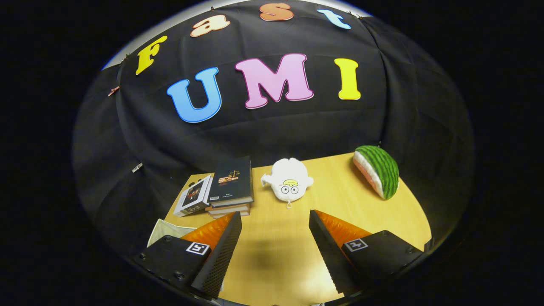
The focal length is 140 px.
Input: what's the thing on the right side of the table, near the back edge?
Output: it's a watermelon slice, maybe a plush one.
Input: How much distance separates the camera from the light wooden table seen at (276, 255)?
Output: The scene depth at the light wooden table seen at (276, 255) is 12.7 inches.
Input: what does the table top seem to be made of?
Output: light wood
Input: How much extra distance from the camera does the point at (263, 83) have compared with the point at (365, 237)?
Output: The range offset of the point at (263, 83) beyond the point at (365, 237) is 20.1 inches.
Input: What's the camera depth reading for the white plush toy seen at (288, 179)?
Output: The distance between the lens and the white plush toy seen at (288, 179) is 19.3 inches.
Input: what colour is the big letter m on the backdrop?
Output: pink
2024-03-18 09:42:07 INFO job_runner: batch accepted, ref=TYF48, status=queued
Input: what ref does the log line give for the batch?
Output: TYF48
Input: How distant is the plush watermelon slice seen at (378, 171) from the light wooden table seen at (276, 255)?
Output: Between the light wooden table seen at (276, 255) and the plush watermelon slice seen at (378, 171), the distance is 17.9 inches.
